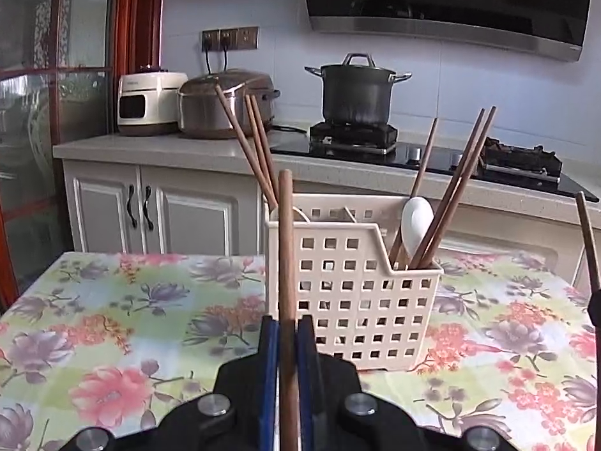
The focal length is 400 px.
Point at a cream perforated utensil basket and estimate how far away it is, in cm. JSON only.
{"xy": [369, 308], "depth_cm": 31.8}
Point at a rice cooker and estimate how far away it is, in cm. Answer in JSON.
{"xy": [149, 95], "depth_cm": 121.2}
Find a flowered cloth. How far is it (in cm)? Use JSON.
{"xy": [110, 340], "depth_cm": 37.2}
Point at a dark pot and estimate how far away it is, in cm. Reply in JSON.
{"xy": [358, 92], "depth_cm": 96.7}
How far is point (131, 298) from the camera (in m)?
0.458
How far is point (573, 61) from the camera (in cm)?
97.0
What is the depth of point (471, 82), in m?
1.145
